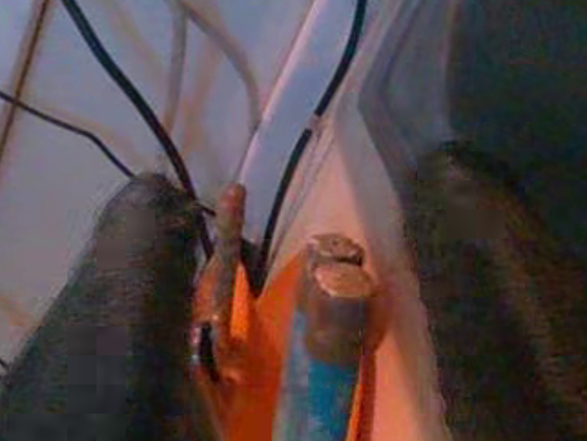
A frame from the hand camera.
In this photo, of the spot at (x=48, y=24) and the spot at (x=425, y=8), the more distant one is the spot at (x=48, y=24).
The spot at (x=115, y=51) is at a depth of 0.453 m.
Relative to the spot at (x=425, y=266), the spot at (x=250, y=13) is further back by 0.363 m.
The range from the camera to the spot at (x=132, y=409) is 0.064 m.
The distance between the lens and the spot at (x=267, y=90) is 0.481 m.
